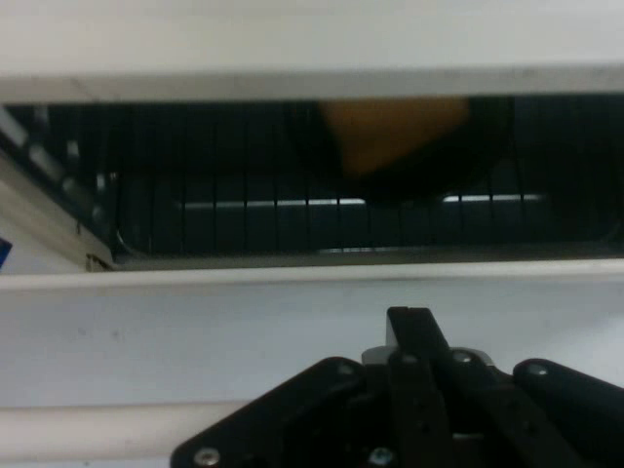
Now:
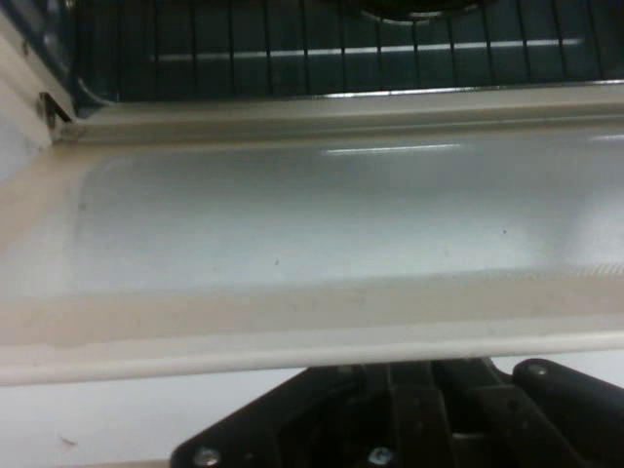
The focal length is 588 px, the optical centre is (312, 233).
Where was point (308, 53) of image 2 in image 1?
[310, 206]
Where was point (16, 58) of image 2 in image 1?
[71, 240]
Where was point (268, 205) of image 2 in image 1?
[272, 331]
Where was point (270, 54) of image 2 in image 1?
[277, 206]
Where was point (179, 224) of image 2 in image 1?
[195, 347]
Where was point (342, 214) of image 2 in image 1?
[336, 341]
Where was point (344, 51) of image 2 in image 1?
[340, 205]
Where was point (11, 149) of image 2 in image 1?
[54, 277]
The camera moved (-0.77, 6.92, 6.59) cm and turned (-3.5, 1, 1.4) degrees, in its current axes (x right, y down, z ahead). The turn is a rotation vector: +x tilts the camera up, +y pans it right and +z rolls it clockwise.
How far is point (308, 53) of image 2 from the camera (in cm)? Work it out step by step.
Match in image 1: (310, 206)
Lens distortion: small
Corrected for the turn = (310, 206) rotated by (3.5, -1, -1.4) degrees = (299, 170)
Disparity in y = 170 - 53 = 117 px
Pixels from centre = 170 - 233 = -63 px
Depth = (focal length * move down - pixels from centre * move ahead) / disparity = (588 * 6.92 - (-63) * 6.59) / 117 = (4068.96 - (-415.17)) / 117 = 4484.13 / 117 = 38.3 cm
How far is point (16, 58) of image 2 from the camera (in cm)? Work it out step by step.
Match in image 1: (71, 240)
Lens distortion: small
Corrected for the turn = (71, 240) rotated by (3.5, -1, -1.4) degrees = (59, 210)
Disparity in y = 210 - 58 = 152 px
Pixels from centre = 210 - 233 = -23 px
Depth = (focal length * move down - pixels from centre * move ahead) / disparity = (588 * 6.92 - (-23) * 6.59) / 152 = (4068.96 - (-151.57)) / 152 = 4220.53 / 152 = 27.8 cm
